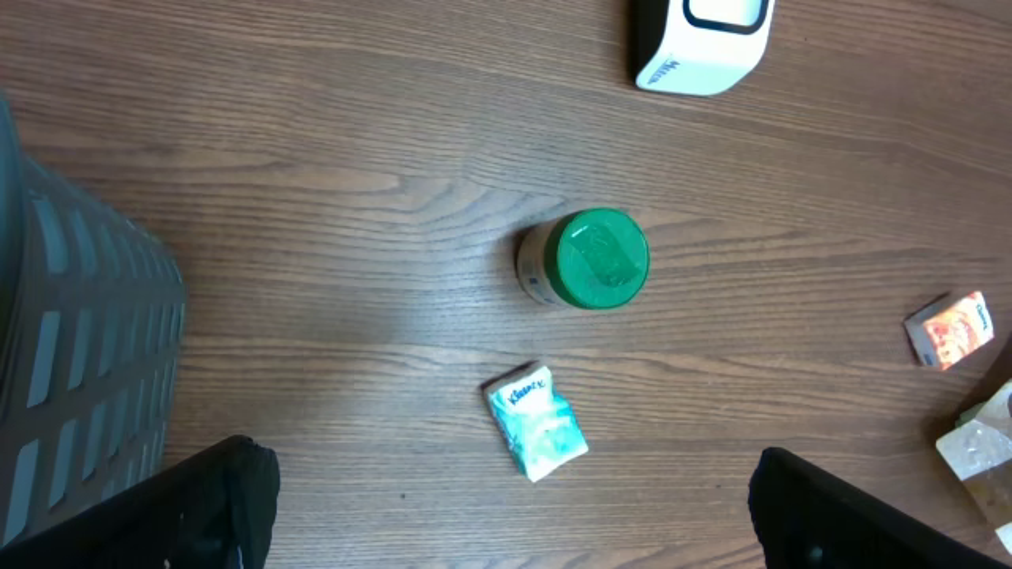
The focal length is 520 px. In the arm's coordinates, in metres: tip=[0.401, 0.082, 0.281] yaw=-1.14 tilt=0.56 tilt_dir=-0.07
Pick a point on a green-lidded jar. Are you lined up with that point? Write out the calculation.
Green-lidded jar: at (585, 252)
Going straight down, the gripper lands at: (391, 341)
Error right in the image: about 0.112 m
Error up in the image: about 0.061 m
Image right, in the arm's axes = (cos(yaw), sin(yaw)) = (cos(-1.14), sin(-1.14)) = (0.418, -0.909)
Image up, in the arm's axes = (-sin(yaw), cos(yaw)) = (0.909, 0.418)
Move = error right * image right + error up * image up = 0.112 * (0.418, -0.909) + 0.061 * (0.909, 0.418) = (0.102, -0.076) m
New position = tip + move = (0.401, 0.082) + (0.102, -0.076) = (0.503, 0.006) m
Distance to move = sqrt(0.102^2 + (-0.076)^2) = 0.127 m
Lined up (within 0.02 m)? 0.127 >= 0.02, so no
